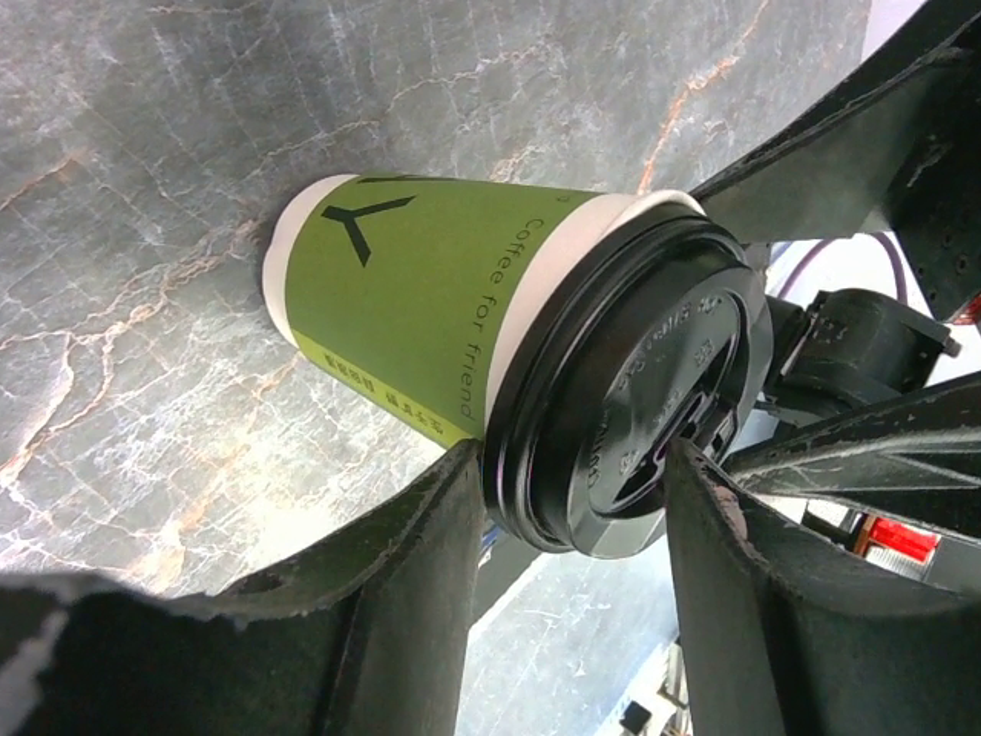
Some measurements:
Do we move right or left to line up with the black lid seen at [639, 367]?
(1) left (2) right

(2) right

